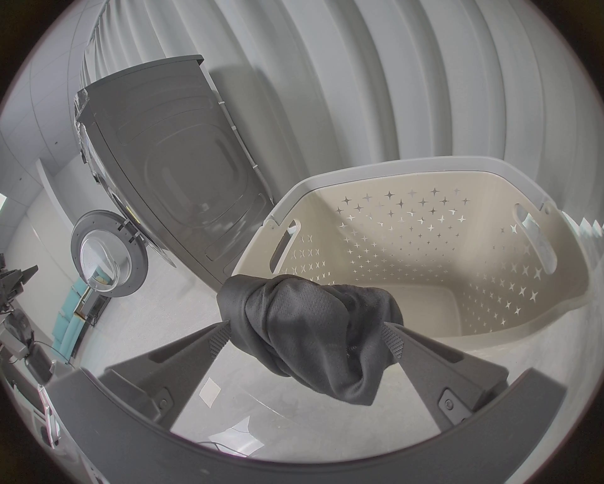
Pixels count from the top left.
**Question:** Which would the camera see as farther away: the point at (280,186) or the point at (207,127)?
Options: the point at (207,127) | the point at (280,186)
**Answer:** the point at (280,186)

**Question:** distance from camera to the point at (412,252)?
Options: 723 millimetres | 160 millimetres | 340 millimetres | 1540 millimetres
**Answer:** 340 millimetres

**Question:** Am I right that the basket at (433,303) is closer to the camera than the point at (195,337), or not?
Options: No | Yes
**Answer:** No

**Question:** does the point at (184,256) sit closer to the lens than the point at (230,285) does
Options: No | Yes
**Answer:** No

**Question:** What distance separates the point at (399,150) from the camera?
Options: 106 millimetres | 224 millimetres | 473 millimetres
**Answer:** 473 millimetres

